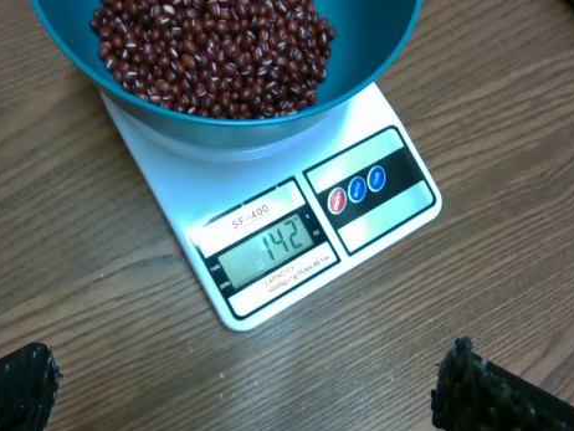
how far do my fingers have to go to hit the blue bowl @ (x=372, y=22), each way
[mm] No need to be exact. Use a full sentence.

My fingers reach the blue bowl once I move 60 mm to the right, 75 mm up and 158 mm forward.

Relative to the TCP, is the white scale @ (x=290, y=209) off to the right?

Yes

Please report the distance between the fingertips and the display. [mm] No need to be exact. Use a full sentence.

Distance from the claw tips to the display is estimated at 134 mm.

Report the distance the white scale lies ahead of the fingertips along the gripper's heading. [mm] No need to be exact. Use a full sentence.

Looking down the gripper's axis, the fingertips are behind the white scale by 138 mm.

